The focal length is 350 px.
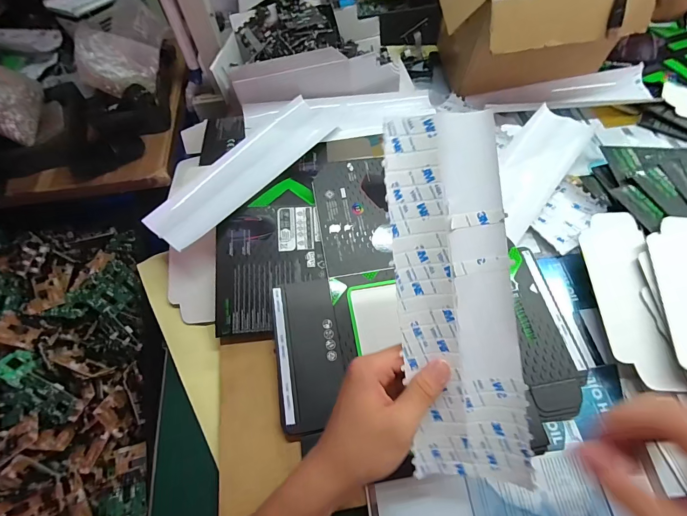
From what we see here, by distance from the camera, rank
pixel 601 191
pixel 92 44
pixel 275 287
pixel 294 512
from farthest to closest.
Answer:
pixel 92 44 > pixel 601 191 > pixel 275 287 > pixel 294 512

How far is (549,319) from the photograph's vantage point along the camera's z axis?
385 millimetres

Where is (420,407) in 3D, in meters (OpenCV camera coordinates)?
(0.057, 0.110, 0.256)

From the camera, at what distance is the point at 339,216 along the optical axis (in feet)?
1.435

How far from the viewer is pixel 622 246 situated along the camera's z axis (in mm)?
405

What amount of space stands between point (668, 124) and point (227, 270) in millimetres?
690

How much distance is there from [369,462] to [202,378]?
0.230 m

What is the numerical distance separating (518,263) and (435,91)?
359 millimetres

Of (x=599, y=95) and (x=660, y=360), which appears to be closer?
(x=660, y=360)

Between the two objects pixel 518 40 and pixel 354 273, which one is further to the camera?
pixel 518 40

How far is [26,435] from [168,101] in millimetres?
541

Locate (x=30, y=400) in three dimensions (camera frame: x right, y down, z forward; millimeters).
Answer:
(-421, 193, 470)

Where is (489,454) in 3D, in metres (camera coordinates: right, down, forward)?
(0.118, 0.159, 0.282)

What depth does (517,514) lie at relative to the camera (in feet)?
1.033

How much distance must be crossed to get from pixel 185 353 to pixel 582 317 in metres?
0.462

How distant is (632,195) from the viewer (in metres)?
0.435

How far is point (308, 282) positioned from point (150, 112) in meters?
0.432

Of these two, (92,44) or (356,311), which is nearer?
(356,311)

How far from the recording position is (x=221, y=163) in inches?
18.24

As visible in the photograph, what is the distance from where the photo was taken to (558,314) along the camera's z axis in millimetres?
386

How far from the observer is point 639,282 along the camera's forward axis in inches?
14.85

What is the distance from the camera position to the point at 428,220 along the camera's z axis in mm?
261

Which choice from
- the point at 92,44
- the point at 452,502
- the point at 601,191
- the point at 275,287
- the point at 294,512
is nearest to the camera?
the point at 294,512
